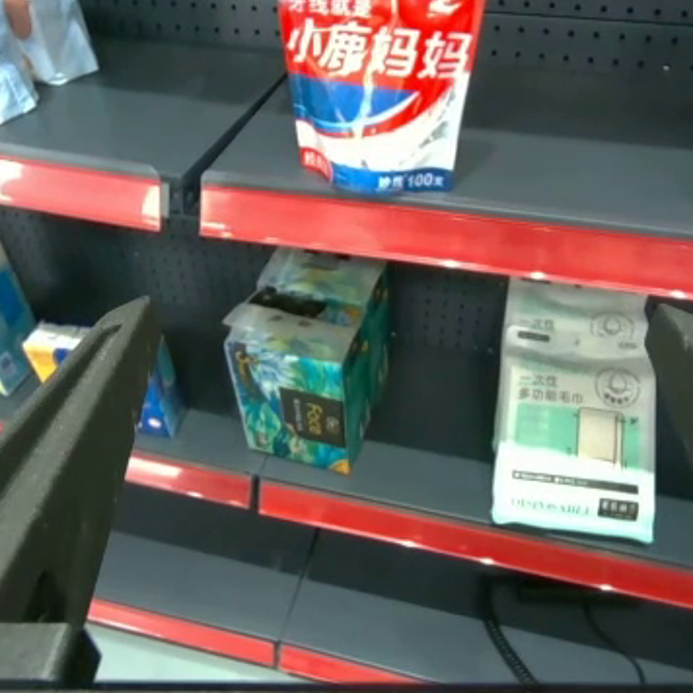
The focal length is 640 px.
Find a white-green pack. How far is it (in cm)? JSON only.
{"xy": [575, 413], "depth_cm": 69.9}
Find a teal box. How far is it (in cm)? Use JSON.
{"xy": [302, 353], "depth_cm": 62.7}
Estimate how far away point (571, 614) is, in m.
0.96
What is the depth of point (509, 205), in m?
0.45
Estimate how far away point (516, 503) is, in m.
0.68
